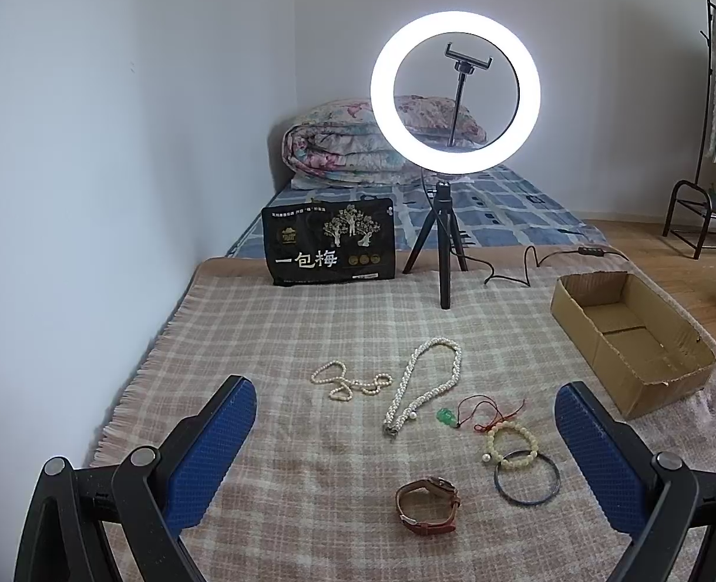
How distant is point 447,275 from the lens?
0.58 m

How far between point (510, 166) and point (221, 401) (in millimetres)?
1906

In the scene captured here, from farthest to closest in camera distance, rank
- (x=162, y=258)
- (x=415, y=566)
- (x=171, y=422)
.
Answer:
1. (x=162, y=258)
2. (x=171, y=422)
3. (x=415, y=566)

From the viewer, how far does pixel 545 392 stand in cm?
39.5

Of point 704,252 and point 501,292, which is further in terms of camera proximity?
point 704,252

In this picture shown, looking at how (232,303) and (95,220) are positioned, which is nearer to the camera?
(95,220)

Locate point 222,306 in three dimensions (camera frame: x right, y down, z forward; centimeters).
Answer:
(-23.9, 2.9, 60.9)

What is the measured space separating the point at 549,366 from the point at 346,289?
0.36m

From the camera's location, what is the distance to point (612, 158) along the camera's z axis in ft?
5.20

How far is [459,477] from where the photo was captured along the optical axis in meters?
0.32

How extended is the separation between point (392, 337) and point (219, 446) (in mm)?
438

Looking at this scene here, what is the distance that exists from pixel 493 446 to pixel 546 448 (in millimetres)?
62

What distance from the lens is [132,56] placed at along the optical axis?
396 mm

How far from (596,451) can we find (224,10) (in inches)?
40.48

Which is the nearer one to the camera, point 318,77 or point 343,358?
point 343,358

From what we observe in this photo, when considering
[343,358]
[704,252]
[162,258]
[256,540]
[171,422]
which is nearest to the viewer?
[256,540]

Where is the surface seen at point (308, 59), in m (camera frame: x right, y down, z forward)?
(-0.267, -1.085, 1.457)

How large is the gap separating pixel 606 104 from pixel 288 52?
165.7 centimetres

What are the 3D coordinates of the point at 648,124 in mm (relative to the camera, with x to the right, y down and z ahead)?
(1664, -972, 1436)

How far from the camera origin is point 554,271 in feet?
2.14

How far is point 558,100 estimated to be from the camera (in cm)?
147.0

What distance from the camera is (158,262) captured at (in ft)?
1.85

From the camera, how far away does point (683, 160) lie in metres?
1.50
